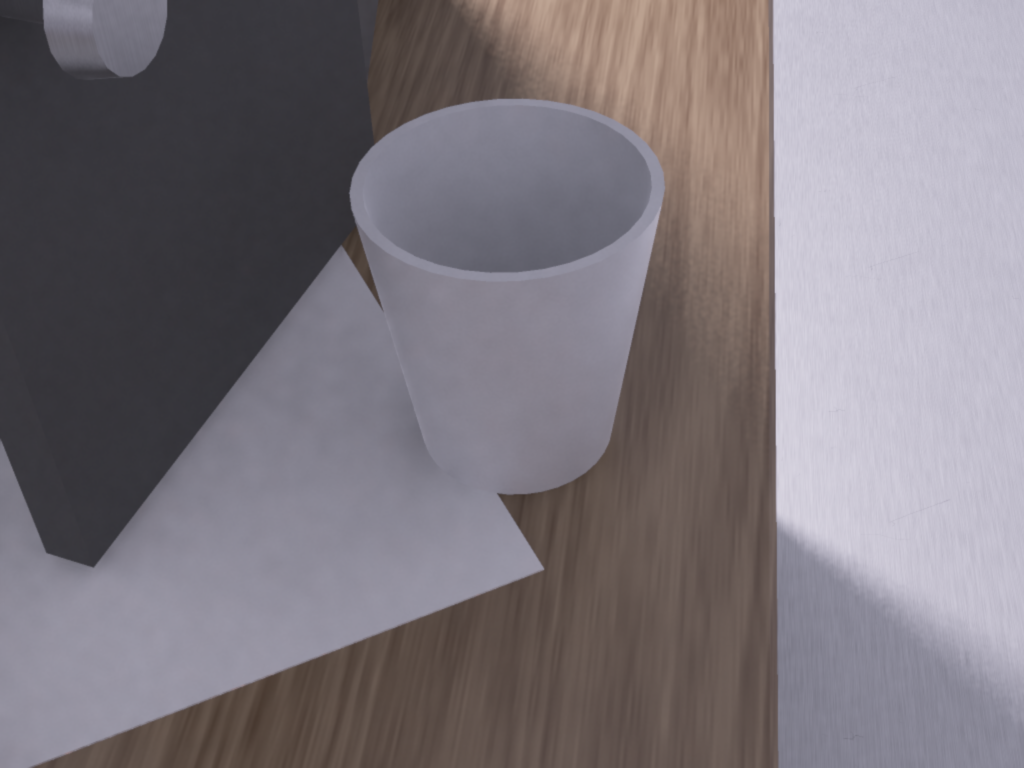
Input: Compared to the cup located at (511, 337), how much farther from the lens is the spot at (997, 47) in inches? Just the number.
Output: 60.3
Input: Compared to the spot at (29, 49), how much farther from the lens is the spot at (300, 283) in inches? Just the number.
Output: 5.4
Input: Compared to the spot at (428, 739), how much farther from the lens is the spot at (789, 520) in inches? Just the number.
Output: 37.4
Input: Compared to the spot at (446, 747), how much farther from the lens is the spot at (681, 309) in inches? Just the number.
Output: 4.2
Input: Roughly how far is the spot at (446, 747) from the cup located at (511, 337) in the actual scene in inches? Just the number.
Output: 3.6
